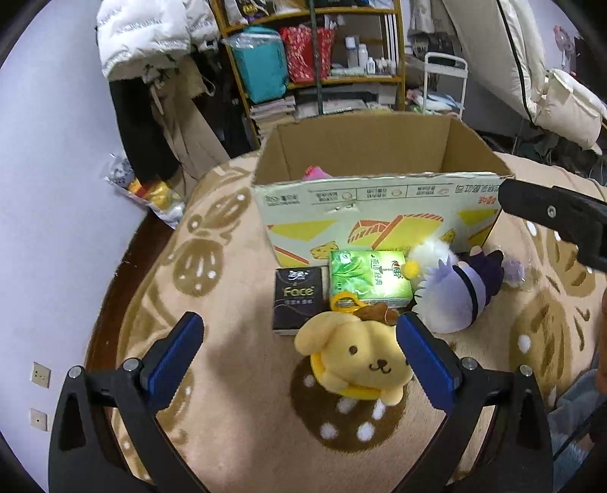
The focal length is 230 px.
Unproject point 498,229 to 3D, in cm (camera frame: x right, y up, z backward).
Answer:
(27.7, 2.5, -23.9)

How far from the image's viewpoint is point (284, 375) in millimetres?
193

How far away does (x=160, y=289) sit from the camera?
0.289m

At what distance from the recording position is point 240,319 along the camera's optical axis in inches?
9.37

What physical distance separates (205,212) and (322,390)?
327 mm

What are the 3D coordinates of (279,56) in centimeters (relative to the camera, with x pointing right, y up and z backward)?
(-7.8, 71.2, -65.9)

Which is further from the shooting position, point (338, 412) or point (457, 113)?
point (457, 113)

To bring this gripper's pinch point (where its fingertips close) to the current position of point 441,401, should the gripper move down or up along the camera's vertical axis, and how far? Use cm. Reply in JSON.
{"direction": "down", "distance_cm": 1.9}

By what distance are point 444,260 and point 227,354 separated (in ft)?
0.751

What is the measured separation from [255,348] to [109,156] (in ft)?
3.413

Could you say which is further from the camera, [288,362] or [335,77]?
[335,77]

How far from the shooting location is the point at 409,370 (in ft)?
0.476

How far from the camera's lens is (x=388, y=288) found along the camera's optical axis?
0.192 meters

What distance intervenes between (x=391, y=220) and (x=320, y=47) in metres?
0.859

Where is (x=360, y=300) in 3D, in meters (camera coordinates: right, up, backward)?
(0.052, -0.045, -0.192)

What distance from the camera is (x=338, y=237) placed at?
21.0cm

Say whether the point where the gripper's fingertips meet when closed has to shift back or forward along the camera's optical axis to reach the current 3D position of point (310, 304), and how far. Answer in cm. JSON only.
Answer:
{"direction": "forward", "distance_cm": 7.5}

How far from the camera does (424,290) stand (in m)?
0.175

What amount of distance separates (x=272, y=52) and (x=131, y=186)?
2.519 ft

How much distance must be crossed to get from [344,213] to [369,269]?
0.057m

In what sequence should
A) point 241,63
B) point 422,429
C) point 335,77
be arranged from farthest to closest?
point 335,77
point 241,63
point 422,429

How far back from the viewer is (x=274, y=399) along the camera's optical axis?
0.180 meters

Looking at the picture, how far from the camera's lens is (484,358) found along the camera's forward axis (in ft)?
0.524

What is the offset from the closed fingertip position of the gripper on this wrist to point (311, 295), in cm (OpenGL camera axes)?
(1.0, -0.9, -8.0)

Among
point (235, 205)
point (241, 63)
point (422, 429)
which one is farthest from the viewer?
point (241, 63)

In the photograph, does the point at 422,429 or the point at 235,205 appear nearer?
the point at 422,429

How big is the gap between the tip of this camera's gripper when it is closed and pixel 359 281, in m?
0.085
